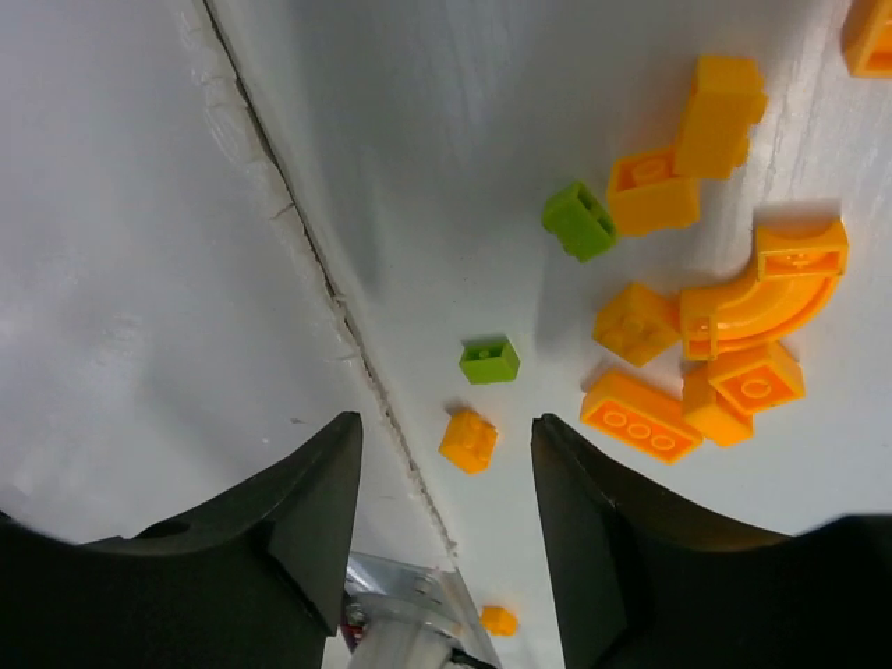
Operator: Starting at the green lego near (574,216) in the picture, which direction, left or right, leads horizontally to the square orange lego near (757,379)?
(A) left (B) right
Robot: (B) right
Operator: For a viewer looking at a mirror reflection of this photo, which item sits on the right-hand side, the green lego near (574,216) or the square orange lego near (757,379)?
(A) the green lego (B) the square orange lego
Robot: (A) the green lego
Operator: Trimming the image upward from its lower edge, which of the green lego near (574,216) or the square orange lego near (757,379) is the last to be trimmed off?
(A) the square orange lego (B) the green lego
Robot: (B) the green lego
